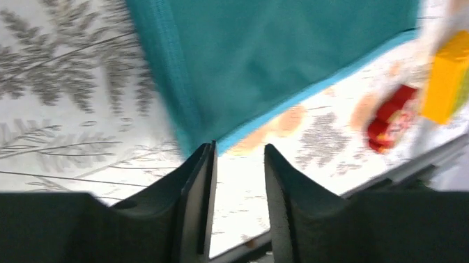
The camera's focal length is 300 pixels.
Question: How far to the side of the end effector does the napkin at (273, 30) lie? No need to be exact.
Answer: Approximately 2 cm to the right.

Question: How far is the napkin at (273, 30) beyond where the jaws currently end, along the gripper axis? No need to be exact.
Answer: About 6 cm, forward only.

